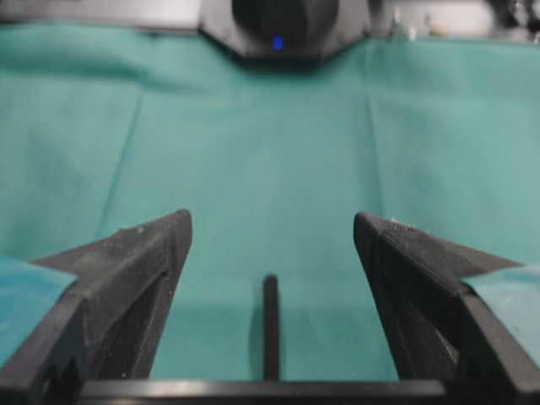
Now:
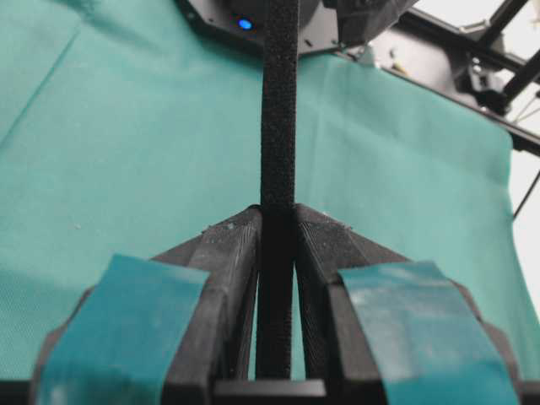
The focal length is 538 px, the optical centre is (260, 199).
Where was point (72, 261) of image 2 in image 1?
[186, 282]
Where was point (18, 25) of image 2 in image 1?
[93, 110]
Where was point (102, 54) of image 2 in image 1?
[165, 110]
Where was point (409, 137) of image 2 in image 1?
[464, 88]
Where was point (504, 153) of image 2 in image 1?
out of view
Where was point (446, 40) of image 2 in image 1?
out of view
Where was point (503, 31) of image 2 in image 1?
out of view
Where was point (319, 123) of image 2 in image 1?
[371, 105]
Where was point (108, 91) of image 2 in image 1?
[178, 138]
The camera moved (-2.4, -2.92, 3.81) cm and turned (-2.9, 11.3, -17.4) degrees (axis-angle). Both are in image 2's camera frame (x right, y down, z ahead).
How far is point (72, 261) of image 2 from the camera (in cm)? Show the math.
Match in image 1: (186, 282)
Lens distortion: small
With the camera's turn undone = (186, 282) rotated by (2.9, -11.3, 17.4) degrees = (57, 215)
Parallax in y = 215 − 261 = -46 px
Pixels from centre = 215 − 199 = 16 px
Depth = (focal length × move down − pixels from centre × move ahead) ÷ parallax = (538 × (-2.92) − 16 × 3.81) ÷ (-46) = (-1570.96 − 60.96) ÷ (-46) = -1631.92 ÷ (-46) = 35.5 cm
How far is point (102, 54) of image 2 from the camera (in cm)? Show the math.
Match in image 1: (165, 110)
Lens distortion: small
With the camera's turn undone = (165, 110) rotated by (2.9, -11.3, 17.4) degrees = (88, 34)
Parallax in y = 34 − 54 = -20 px
Pixels from centre = 34 − 199 = -165 px
Depth = (focal length × move down − pixels from centre × move ahead) ÷ parallax = (538 × (-2.92) − (-165) × 3.81) ÷ (-20) = (-1570.96 − (-628.65)) ÷ (-20) = -942.31 ÷ (-20) = 47.1 cm
